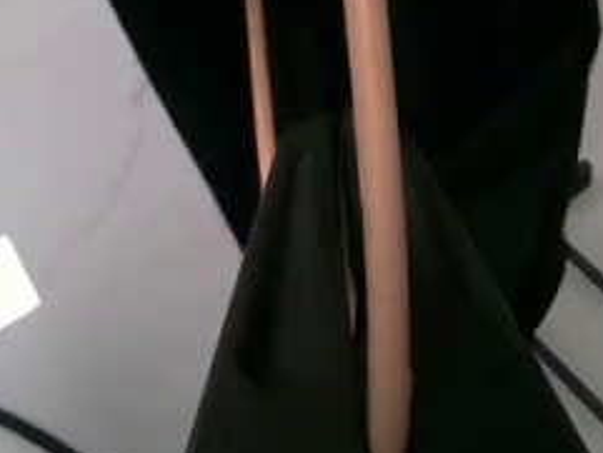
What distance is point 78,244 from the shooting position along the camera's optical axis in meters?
1.32

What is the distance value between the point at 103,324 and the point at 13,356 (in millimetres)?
139

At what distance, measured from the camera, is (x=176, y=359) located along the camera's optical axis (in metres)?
1.21

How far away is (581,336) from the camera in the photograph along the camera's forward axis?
1177mm

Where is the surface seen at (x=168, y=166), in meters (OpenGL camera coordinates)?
(-0.228, 0.104, -1.380)

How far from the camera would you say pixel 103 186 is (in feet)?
4.49

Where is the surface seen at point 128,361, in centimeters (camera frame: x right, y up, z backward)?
(-25.7, -19.8, -121.5)

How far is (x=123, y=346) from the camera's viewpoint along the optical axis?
4.025ft

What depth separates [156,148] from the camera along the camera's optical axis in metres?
1.40

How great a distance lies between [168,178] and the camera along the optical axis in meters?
1.37

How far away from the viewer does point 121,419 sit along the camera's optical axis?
1.17 m

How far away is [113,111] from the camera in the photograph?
144.5cm

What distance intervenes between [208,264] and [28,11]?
2.270ft

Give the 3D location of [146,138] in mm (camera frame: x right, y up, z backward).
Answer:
(-273, 155, -1409)
